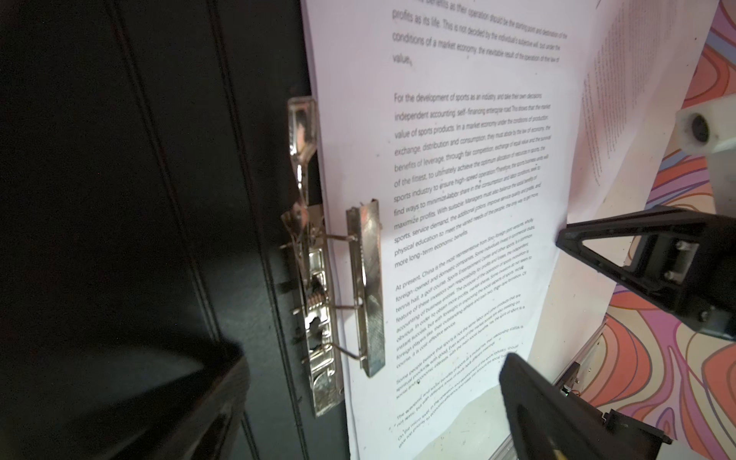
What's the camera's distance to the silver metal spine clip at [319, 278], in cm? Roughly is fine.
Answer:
10 cm.
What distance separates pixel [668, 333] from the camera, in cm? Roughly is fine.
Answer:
57 cm.
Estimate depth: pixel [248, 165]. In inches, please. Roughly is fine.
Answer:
3 in.
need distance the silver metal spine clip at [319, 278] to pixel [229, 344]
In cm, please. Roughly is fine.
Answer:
4 cm.
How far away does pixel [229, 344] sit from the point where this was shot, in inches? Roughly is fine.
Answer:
4 in.
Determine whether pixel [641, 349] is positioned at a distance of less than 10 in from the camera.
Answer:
No.
